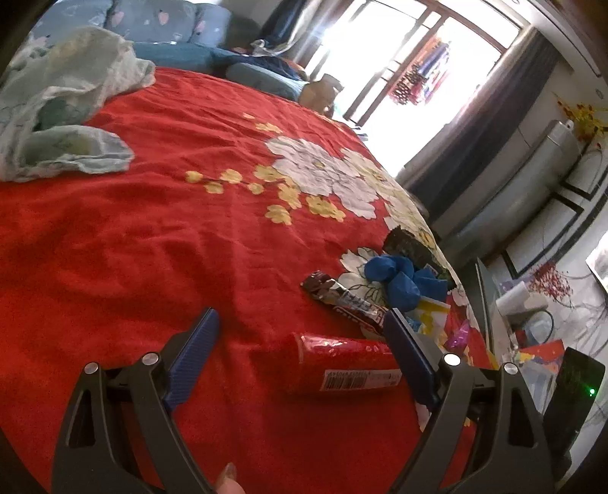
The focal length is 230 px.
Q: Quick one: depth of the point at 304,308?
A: Roughly 0.144 meters
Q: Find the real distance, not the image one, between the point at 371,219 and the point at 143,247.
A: Roughly 0.230 meters
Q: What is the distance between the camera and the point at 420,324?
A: Roughly 0.153 meters
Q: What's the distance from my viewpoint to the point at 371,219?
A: Roughly 0.261 meters
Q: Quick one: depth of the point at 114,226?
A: Roughly 0.103 meters
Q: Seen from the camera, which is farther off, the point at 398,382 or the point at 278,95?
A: The point at 278,95
